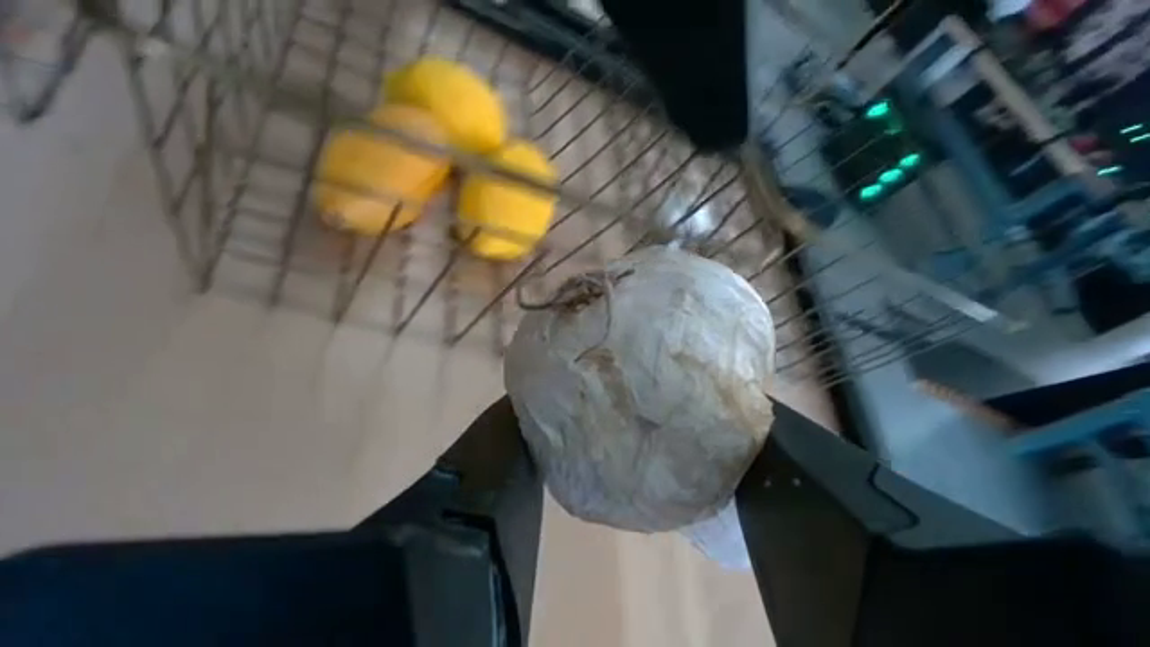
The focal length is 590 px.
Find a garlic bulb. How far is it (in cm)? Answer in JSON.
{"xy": [640, 360], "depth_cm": 8.0}
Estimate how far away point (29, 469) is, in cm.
16.5
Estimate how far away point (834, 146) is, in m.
2.46
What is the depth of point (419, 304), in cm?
26.4
